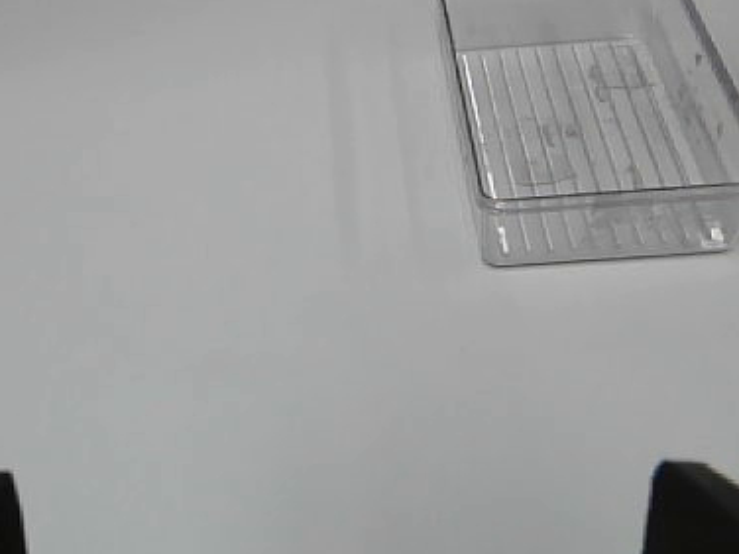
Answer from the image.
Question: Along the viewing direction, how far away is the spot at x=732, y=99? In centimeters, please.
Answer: It's 47.8 cm away.

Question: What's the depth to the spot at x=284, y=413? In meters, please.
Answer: 0.421 m, roughly.

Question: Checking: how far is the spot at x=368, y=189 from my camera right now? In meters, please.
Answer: 0.511 m from the camera.

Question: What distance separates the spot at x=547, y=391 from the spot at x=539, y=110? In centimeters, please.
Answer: Estimated: 18.9 cm.

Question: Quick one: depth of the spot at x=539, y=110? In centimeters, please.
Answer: Depth: 54.9 cm.

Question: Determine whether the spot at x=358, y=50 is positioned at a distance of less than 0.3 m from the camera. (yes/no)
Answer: No.

